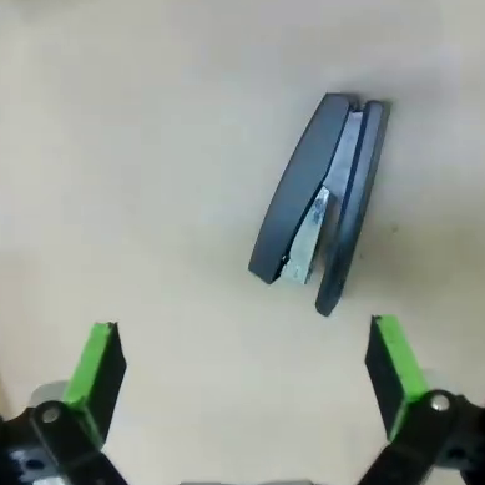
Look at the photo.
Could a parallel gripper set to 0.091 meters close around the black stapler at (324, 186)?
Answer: Yes.
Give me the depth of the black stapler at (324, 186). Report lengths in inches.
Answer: Measured from the camera, the black stapler at (324, 186) is 9.3 inches away.
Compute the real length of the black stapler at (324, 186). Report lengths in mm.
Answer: The true length of the black stapler at (324, 186), not its pixel size, is 109 millimeters.
